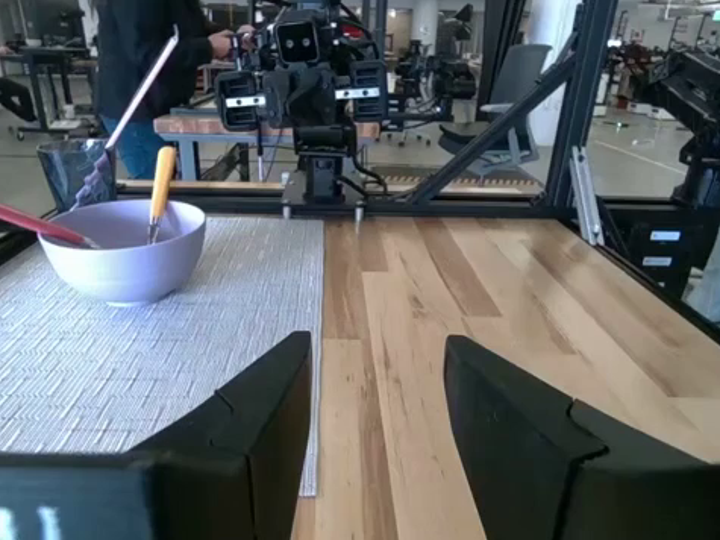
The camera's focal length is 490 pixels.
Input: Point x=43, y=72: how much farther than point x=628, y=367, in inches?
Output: 146.0
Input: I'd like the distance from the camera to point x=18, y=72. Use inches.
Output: 162.3
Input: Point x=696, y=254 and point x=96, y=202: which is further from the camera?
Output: point x=696, y=254
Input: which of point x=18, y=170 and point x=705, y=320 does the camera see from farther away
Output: point x=18, y=170
